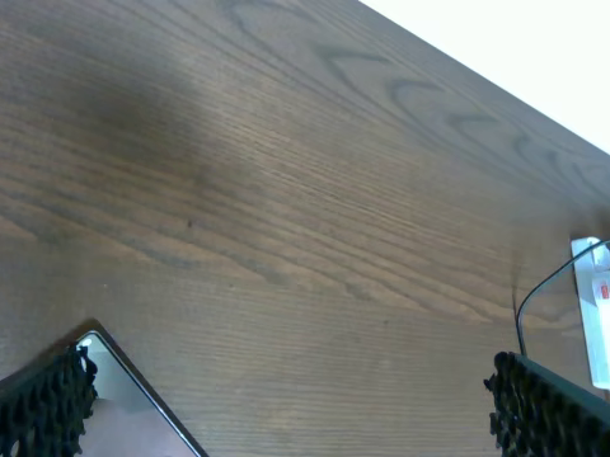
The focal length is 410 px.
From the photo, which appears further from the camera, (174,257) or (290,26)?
(290,26)

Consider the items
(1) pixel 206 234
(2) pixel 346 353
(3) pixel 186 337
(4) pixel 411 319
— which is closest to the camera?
(3) pixel 186 337

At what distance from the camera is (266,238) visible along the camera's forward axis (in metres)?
0.343

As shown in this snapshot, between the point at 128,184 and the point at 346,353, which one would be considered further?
the point at 346,353

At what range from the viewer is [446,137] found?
0.516m

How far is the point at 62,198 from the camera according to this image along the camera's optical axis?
0.268m

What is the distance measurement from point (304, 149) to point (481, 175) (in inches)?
10.69

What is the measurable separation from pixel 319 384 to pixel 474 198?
1.031ft

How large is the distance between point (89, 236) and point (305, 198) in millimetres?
180

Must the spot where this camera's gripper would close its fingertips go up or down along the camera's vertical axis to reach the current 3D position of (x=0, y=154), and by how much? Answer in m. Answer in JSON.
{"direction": "up", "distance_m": 0.081}

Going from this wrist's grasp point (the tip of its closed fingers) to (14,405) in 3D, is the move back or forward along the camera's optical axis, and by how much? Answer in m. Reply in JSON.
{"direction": "back", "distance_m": 0.026}

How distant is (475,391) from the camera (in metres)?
0.433

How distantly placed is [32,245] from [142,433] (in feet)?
0.443

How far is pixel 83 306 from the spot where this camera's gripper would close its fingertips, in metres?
0.216

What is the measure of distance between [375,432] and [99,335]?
23.9cm

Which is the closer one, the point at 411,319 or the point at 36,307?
the point at 36,307

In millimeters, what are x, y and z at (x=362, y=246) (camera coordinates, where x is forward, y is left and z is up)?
(396, -55, -18)

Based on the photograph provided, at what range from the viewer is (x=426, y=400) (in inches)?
15.49

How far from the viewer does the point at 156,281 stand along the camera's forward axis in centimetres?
28.7

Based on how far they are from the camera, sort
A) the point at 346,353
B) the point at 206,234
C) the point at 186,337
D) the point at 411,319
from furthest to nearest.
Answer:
the point at 411,319 > the point at 346,353 > the point at 206,234 > the point at 186,337

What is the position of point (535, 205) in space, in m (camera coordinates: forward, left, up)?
(0.593, -0.331, 0.034)

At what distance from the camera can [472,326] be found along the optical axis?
45.4 cm

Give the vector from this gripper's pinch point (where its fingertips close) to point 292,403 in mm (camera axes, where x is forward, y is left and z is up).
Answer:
(225, 8, -102)

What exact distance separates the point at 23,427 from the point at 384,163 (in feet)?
1.339

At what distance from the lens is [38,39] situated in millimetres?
283

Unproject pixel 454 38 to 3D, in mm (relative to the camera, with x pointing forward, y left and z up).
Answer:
(542, -196, 250)

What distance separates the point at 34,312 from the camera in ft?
0.803
